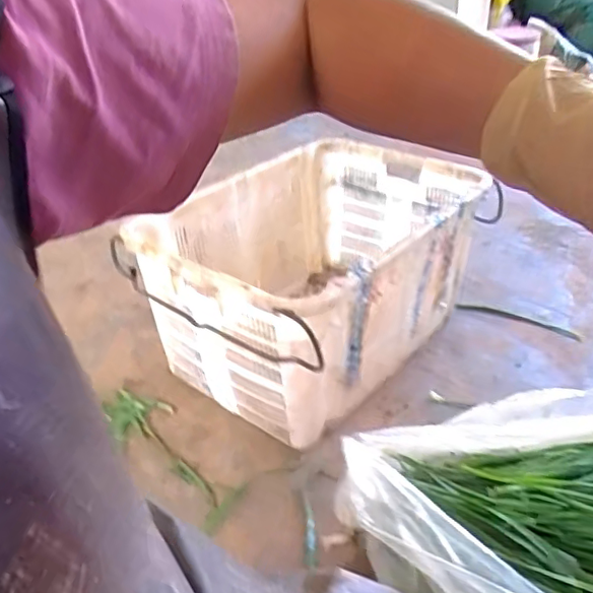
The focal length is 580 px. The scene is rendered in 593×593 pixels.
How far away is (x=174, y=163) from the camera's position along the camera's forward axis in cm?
30.1

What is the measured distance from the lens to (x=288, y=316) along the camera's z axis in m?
0.821

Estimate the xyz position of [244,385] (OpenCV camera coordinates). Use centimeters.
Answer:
(-9.1, 15.4, 100.2)

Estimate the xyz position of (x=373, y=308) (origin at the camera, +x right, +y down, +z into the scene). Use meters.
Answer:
(0.127, 0.019, 0.960)

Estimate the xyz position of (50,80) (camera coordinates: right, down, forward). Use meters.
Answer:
(-0.099, -0.087, 0.233)

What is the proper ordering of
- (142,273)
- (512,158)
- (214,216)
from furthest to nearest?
(214,216)
(142,273)
(512,158)

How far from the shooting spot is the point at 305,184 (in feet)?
4.257

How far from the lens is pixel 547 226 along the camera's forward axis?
4.571 feet

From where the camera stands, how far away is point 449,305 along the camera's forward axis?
1.192 meters

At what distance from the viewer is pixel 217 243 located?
1.176 meters

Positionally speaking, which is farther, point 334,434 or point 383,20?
point 334,434

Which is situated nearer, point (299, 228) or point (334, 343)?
point (334, 343)

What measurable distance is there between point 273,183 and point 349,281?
0.449 meters

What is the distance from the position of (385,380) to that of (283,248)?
395mm

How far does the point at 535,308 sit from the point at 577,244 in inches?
9.08

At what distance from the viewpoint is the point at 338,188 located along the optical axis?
1.315 meters

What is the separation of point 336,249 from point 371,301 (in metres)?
0.471

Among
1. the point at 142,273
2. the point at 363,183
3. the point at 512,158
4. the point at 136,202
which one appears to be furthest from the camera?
the point at 363,183

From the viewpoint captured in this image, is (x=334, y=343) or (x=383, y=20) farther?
(x=334, y=343)

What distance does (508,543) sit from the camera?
2.027ft

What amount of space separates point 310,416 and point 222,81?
2.509 feet

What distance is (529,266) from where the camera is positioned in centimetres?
146.3

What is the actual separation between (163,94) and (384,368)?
2.796 feet
